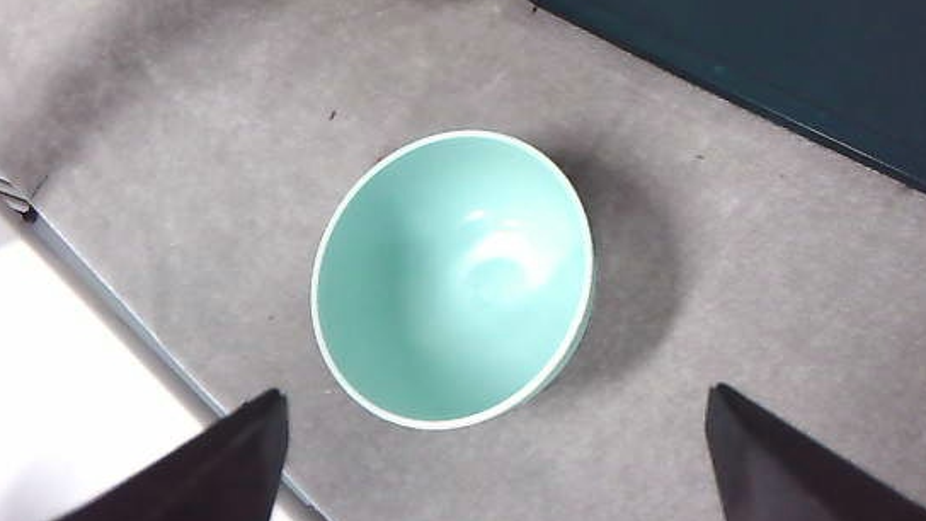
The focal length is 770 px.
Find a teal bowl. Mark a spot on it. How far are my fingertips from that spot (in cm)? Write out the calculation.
Where the fingertips would meet: pixel (503, 412), depth ≈ 12.3 cm
Teal bowl: pixel (455, 280), depth ≈ 35.7 cm
Ahead = object depth − fingertip depth = 35.7 − 12.3 = 23.4 cm
Right of the fingertips ≈ -2.0 cm
Down from the fingertips ≈ -0.5 cm
Distance = √(ahead² + right² + down²) = √(23.4² + (-2.0)² + (-0.5)²) = 23.5 cm
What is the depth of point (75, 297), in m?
0.447
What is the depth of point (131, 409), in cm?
40.7
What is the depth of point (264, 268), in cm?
40.4
